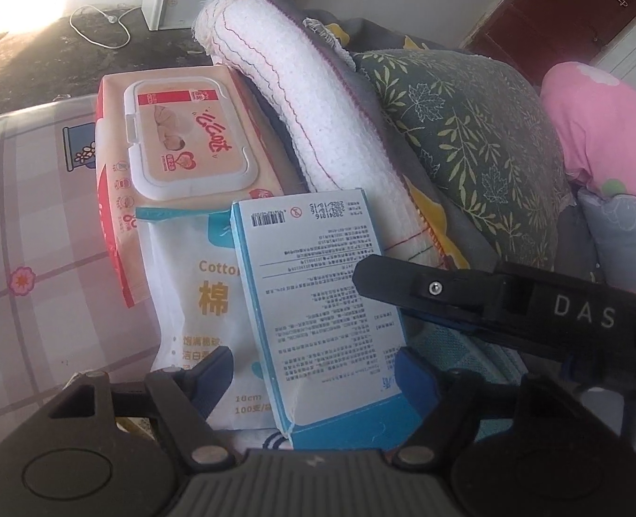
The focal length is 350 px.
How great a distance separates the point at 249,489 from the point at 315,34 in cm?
28.7

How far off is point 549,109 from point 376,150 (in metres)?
0.550

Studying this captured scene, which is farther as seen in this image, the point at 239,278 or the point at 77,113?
the point at 77,113

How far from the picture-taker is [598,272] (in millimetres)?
492

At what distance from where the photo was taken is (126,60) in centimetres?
92.8

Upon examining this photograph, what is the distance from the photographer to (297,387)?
5.90 inches

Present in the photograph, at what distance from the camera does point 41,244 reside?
188mm

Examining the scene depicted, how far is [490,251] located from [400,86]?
0.504 ft

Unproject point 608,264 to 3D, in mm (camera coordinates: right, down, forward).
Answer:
(535, 4, 485)

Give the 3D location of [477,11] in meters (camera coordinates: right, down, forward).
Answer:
(1.153, -1.798, 1.883)

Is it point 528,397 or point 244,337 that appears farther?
point 244,337

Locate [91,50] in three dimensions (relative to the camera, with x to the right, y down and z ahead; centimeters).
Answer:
(-79.6, -75.0, 88.8)

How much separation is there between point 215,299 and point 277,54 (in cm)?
19.7

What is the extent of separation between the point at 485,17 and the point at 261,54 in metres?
2.682

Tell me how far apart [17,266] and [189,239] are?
139 mm

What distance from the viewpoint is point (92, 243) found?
20.6cm

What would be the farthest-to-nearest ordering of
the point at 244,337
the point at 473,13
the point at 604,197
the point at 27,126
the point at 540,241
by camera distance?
1. the point at 473,13
2. the point at 604,197
3. the point at 540,241
4. the point at 27,126
5. the point at 244,337

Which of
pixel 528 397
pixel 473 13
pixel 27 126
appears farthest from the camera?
pixel 473 13

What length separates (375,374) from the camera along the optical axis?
0.160 meters

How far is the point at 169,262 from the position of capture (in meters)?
0.168

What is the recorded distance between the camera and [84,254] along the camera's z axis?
20.1 centimetres

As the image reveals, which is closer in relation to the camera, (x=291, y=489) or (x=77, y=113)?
(x=291, y=489)

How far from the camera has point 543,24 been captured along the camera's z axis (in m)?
1.616
